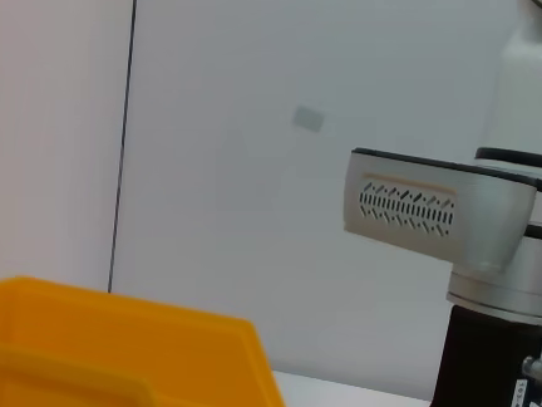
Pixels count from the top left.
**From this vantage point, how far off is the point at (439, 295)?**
75.5 cm.

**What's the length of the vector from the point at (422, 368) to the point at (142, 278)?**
31.3 cm.

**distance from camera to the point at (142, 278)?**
83.6 cm.

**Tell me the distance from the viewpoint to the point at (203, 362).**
49.9 cm.

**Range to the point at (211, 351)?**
49.7 cm.

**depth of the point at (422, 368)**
76.5 cm.

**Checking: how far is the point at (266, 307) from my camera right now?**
80.1 cm.

